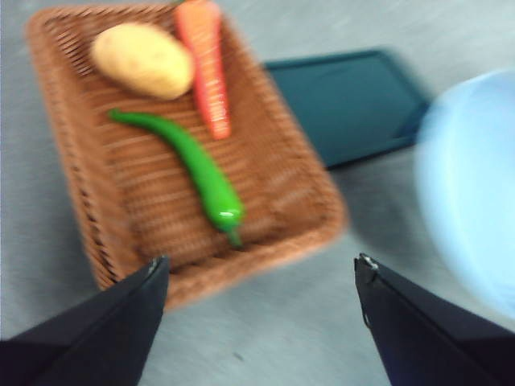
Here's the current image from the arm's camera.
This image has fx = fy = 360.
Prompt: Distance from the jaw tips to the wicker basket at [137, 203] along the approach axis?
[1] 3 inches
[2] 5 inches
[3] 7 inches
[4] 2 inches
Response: [3] 7 inches

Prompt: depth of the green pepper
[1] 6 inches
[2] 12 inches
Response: [2] 12 inches

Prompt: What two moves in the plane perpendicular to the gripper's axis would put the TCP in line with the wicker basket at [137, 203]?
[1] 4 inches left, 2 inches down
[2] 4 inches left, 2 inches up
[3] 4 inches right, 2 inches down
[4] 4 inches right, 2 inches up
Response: [1] 4 inches left, 2 inches down

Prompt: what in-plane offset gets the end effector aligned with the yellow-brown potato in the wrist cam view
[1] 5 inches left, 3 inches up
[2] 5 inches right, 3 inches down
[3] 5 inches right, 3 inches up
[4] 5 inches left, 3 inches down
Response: [1] 5 inches left, 3 inches up

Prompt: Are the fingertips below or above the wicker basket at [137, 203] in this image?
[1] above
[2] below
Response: [2] below

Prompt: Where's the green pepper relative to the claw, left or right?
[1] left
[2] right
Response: [1] left

